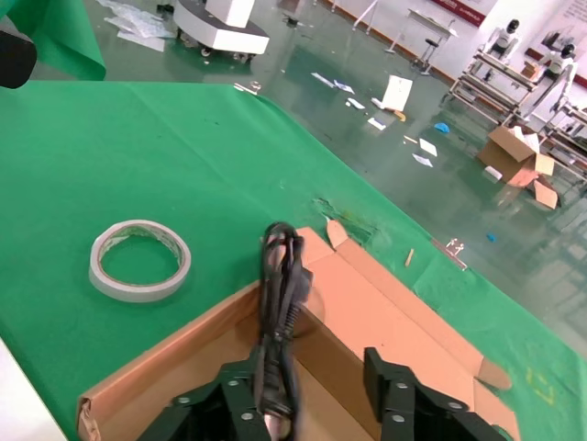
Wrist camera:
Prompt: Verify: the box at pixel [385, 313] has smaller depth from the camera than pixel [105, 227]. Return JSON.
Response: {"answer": false}

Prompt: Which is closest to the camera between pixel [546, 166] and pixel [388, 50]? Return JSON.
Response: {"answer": "pixel [546, 166]"}

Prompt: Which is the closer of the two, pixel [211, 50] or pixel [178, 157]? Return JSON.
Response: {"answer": "pixel [178, 157]"}

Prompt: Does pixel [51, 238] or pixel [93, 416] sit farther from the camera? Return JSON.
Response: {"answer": "pixel [51, 238]"}

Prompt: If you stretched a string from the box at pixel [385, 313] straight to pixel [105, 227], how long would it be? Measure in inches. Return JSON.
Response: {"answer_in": 12.9}

